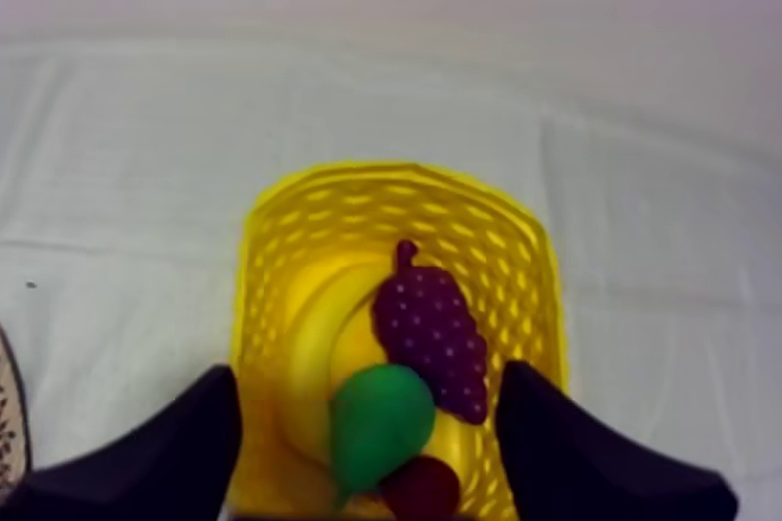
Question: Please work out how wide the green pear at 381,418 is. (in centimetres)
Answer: 5.8

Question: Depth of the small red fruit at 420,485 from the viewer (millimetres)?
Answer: 298

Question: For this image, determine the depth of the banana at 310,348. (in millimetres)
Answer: 348

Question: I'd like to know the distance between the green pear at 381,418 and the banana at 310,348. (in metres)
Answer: 0.077

